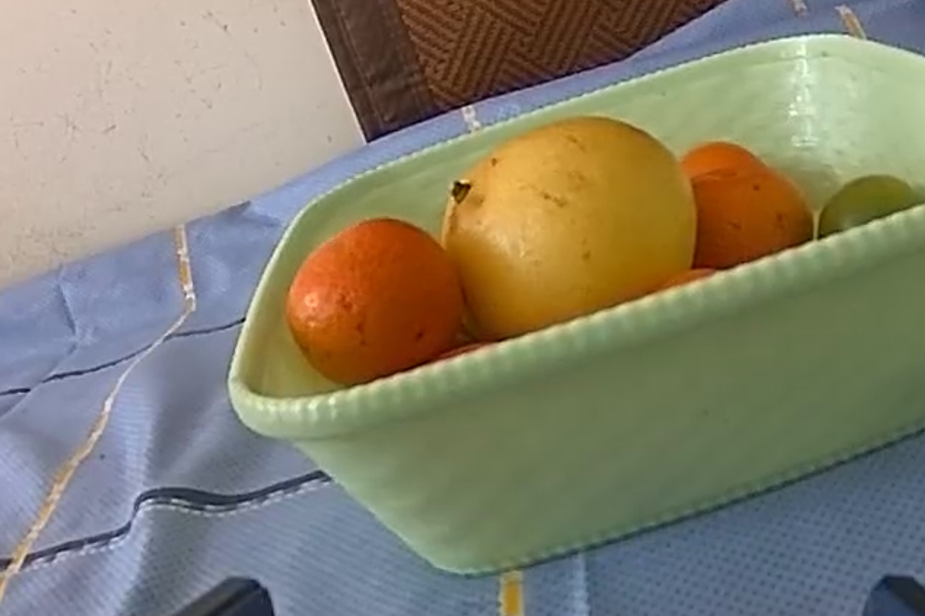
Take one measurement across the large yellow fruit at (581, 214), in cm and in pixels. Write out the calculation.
Physical size ≈ 5.6 cm
Opposite edges: (453, 257), (687, 179)
Size in pixels = √((687 − 453)² + (257 − 179)²) = 247 px
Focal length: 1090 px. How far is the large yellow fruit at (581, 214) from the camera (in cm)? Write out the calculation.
Depth = focal length × physical size ÷ size in pixels = 1090 × 5.6 ÷ 247 = 24.7 cm
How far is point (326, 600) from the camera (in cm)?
22.5
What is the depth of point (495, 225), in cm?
24.2
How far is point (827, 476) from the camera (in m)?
0.213
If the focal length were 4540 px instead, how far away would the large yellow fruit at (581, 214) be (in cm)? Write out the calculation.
Depth = focal length × physical size ÷ size in pixels = 4540 × 5.6 ÷ 247 = 102.9 cm
